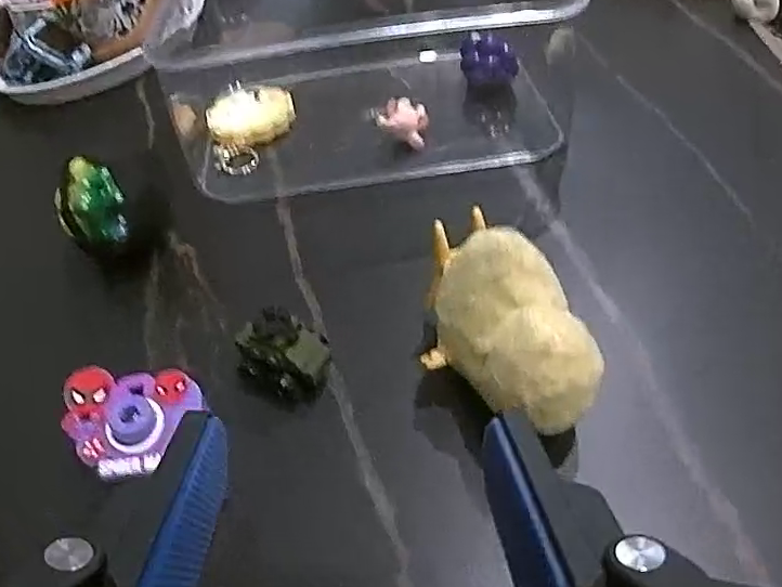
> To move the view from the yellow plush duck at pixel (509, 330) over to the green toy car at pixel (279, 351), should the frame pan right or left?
left
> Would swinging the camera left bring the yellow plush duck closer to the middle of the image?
no
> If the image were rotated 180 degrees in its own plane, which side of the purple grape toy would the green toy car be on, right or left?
right
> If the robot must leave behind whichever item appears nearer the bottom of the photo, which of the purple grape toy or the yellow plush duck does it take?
the purple grape toy
